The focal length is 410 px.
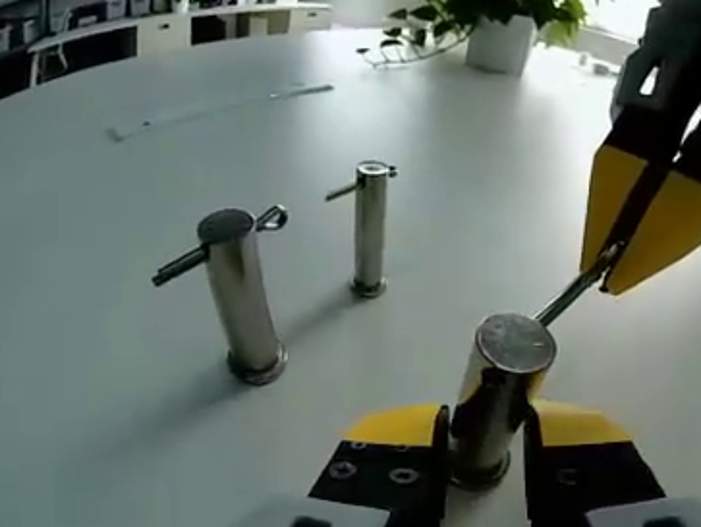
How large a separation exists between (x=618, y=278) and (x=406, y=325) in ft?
0.320

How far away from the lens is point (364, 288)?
0.198 meters

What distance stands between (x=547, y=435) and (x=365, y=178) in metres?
0.116

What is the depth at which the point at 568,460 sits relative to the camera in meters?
0.070

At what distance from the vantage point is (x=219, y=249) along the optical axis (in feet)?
0.398

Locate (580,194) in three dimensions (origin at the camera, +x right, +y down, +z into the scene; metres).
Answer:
(0.187, -0.057, 0.294)

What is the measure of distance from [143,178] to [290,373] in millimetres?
222

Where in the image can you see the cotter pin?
[566,302]

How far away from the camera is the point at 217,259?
123 millimetres

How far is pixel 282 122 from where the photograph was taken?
397mm

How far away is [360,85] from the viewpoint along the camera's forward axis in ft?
1.747

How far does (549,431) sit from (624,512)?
3.4cm

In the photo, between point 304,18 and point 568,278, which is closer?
point 568,278

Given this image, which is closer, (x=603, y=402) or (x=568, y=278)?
(x=603, y=402)

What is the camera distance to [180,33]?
7.570ft

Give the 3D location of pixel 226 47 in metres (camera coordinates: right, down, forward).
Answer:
(-0.316, -0.467, 0.818)

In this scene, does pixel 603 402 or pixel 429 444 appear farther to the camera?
pixel 603 402

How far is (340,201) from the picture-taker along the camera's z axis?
0.271 m
